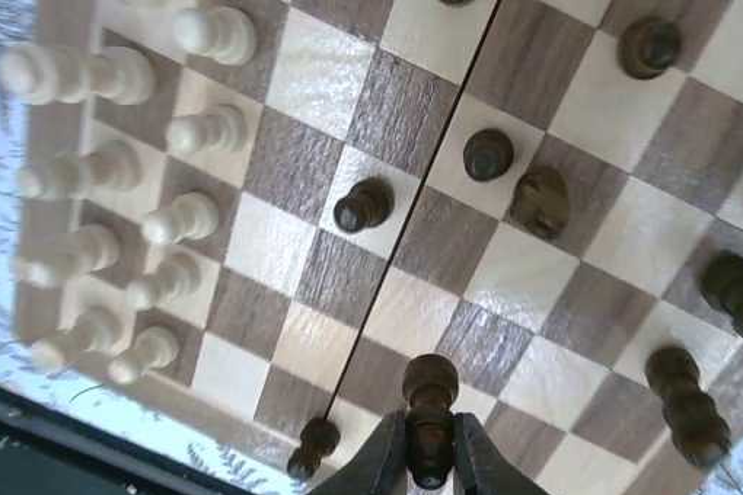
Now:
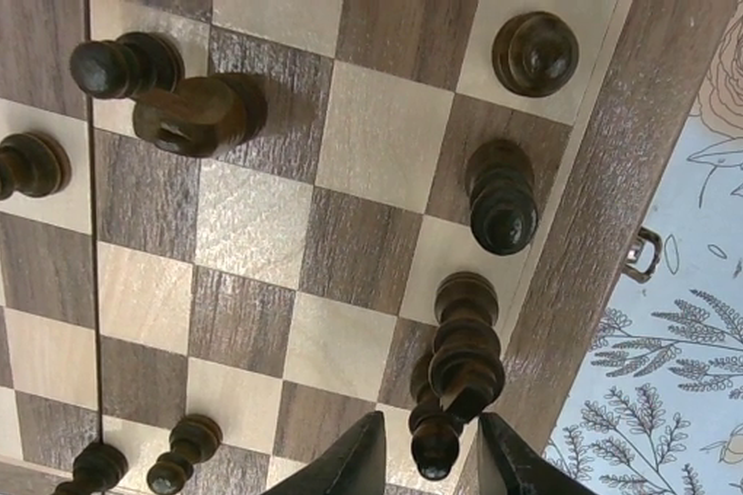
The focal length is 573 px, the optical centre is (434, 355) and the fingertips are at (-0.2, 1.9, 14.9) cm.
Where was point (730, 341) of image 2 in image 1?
out of view
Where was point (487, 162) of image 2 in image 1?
[732, 274]
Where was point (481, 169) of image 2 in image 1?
[728, 279]
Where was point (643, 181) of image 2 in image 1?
out of view
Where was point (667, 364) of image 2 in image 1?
out of view
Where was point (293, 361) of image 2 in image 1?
[512, 387]
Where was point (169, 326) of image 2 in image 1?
[421, 341]
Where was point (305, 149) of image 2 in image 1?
[584, 232]
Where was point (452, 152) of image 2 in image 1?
[697, 257]
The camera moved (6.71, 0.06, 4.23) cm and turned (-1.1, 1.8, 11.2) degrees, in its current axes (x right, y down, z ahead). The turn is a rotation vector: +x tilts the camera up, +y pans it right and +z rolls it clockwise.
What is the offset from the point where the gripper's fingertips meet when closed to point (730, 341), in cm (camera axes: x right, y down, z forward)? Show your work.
In image 1: out of view, so can't triangulate
Depth by eye ≈ 18.8 cm
Right of the camera = (x − centre x) × depth / focal length = (730 − 434) × 18.8 / 573 = 9.7 cm
Down from the camera = (y − centre y) × depth / focal length = (341 − 355) × 18.8 / 573 = -0.5 cm
Offset = (right, down, depth) − fingertips = (9.7, -0.5, 18.8) − (-0.2, 1.9, 14.9) = (9.9, -2.4, 3.9) cm
Between the fingers? no
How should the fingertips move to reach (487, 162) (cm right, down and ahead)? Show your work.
In image 1: (732, 274)
Lens distortion: small
With the camera's turn undone = (732, 274) rotated by (1.1, -1.8, -11.2) degrees = (689, 210)
Disparity in x = 689 − 487 = 202 px
Pixels from centre = 689 − 434 = 255 px
Depth = (focal length × move right − pixels from centre × move ahead) / disparity = (573 × 6.71 − 255 × 4.23) / 202 = (3844.83 − 1078.65) / 202 = 2766.18 / 202 = 13.7 cm
Right of the camera = (x − centre x) × depth / focal length = (487 − 434) × 13.7 / 573 = 1.3 cm
Down from the camera = (y − centre y) × depth / focal length = (162 − 355) × 13.7 / 573 = -4.6 cm
Offset = (right, down, depth) − fingertips = (1.3, -4.6, 13.7) − (-0.2, 1.9, 14.9) = (1.5, -6.5, -1.2) cm
Between the fingers? no
